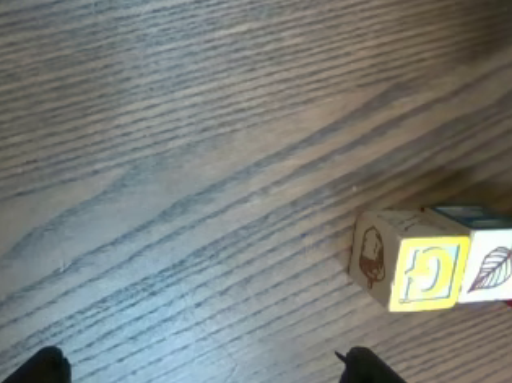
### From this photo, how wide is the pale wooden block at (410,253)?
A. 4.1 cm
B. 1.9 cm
A

